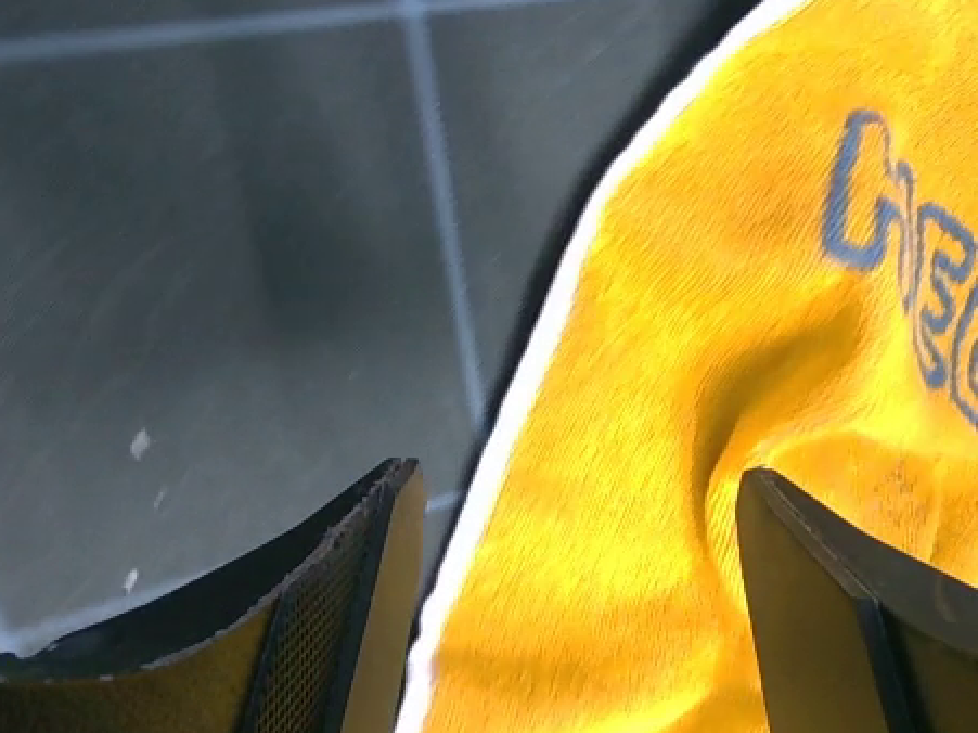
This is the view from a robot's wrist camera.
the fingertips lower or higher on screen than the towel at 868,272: lower
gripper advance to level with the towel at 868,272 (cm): 7.3
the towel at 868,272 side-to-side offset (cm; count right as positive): +7.1
